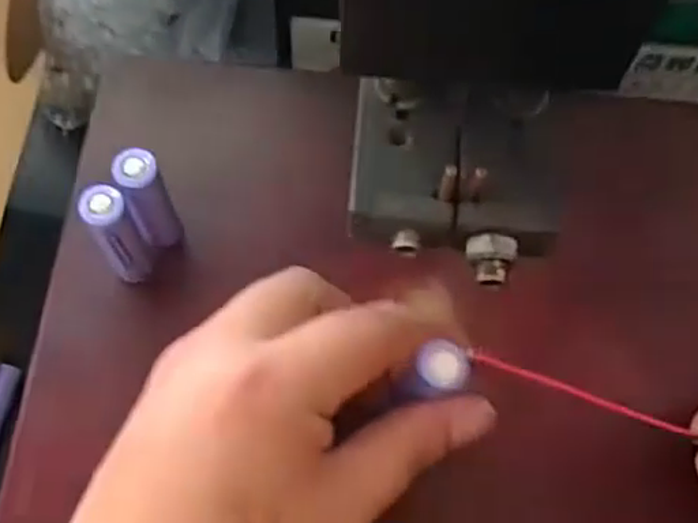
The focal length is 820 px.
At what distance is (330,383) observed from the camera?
0.703 ft

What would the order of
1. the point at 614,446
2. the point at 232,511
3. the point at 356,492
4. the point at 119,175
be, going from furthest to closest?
the point at 614,446
the point at 119,175
the point at 356,492
the point at 232,511

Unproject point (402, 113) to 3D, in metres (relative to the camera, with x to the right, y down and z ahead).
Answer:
(0.015, -0.042, 0.232)

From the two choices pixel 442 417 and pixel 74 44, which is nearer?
pixel 442 417

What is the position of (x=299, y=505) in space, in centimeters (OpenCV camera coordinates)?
(-1.3, 6.3, 20.8)

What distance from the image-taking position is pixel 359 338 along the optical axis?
0.729 feet

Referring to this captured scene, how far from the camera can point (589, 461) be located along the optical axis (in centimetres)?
31.2

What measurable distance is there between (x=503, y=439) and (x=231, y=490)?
148 millimetres

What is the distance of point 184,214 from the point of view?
0.354 m

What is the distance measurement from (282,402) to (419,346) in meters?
0.048

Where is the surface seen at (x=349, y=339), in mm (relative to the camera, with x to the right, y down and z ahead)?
(0, 21, 221)

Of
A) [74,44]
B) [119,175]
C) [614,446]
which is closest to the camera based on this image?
[119,175]

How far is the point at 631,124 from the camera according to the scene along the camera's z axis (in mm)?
321

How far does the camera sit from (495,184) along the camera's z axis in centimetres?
22.7

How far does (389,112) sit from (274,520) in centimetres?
11.4

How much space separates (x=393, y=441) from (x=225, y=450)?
0.054 meters

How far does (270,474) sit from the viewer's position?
204 millimetres

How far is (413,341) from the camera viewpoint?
0.765ft

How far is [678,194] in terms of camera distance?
1.030 ft

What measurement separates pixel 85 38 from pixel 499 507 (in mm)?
294

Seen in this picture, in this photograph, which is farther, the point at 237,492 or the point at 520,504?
the point at 520,504

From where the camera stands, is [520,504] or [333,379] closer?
[333,379]

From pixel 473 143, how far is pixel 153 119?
0.167 meters
